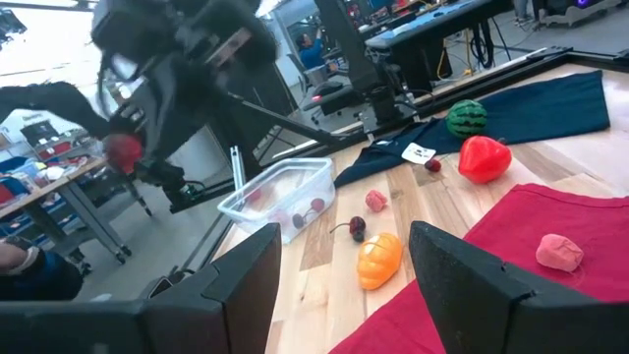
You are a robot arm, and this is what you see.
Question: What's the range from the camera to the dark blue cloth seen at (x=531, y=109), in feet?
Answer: 1.7 ft, roughly.

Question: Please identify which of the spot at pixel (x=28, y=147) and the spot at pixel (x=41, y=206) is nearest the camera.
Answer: The spot at pixel (x=41, y=206) is closer to the camera.

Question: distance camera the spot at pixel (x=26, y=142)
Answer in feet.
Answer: I'd estimate 11.2 ft.

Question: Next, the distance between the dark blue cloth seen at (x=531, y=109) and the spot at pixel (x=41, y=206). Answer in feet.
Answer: I'd say 12.5 ft.

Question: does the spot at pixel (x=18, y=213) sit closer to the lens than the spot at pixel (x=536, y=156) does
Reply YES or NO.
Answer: NO.

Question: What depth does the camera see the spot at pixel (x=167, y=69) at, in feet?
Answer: Depth: 0.8 ft.

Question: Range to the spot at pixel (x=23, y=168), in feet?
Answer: Roughly 9.3 ft.

